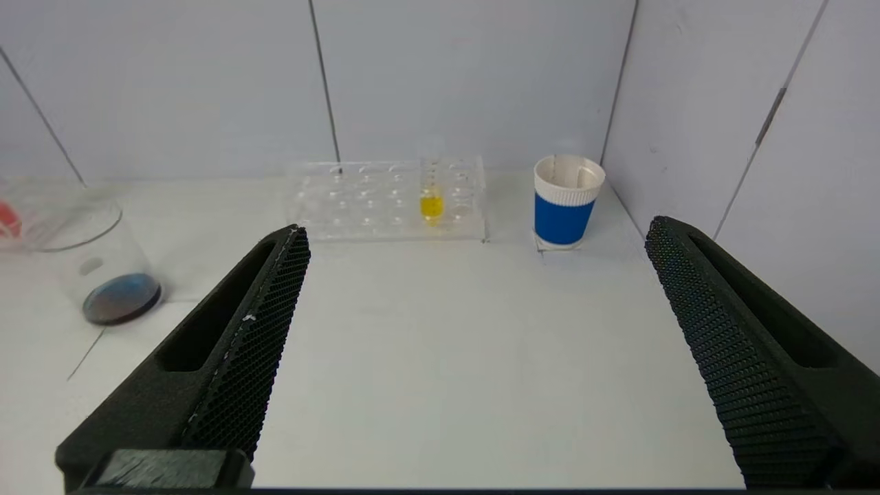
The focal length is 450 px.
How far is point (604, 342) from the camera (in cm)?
42.7
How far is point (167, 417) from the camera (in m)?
0.068
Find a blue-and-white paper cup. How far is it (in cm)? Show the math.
Location: (569, 176)
Edge pixels: (569, 155), (569, 248)
Apparent size = 248 - 155 = 93 px
Physical size ≈ 10.8 cm
Distance = focal length × physical size / apparent size = 450 × 10.8 / 93 = 52.3 cm
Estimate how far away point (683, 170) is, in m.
0.462
